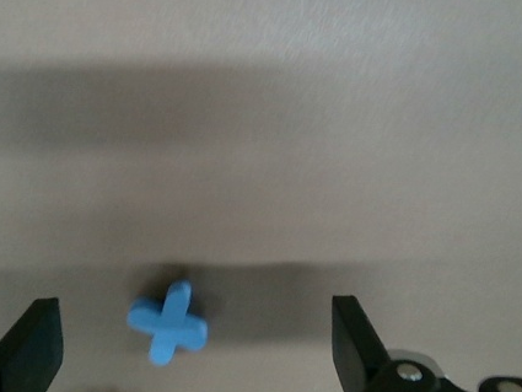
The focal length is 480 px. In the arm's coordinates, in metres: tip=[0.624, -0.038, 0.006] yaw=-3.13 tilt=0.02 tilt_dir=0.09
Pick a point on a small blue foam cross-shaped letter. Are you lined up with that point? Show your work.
Small blue foam cross-shaped letter: at (167, 321)
Spot straight below the gripper: (198, 292)
Gap right in the image ≈ -0.010 m
Gap up in the image ≈ -0.008 m
Image right, in the arm's axes = (cos(yaw), sin(yaw)) = (cos(-3.13), sin(-3.13)) = (-1.000, -0.012)
Image up, in the arm's axes = (-sin(yaw), cos(yaw)) = (0.012, -1.000)
Move = gap right × image right + gap up × image up = -0.010 × (-1.000, -0.012) + (-0.008) × (0.012, -1.000) = (0.010, 0.008) m
Goal = tip + move = (0.624, -0.038) + (0.010, 0.008) = (0.634, -0.030) m
Length of the move = √(0.010² + 0.008²) = 0.013 m
Lined up (within 0.02 m)? 0.013 < 0.02, so yes
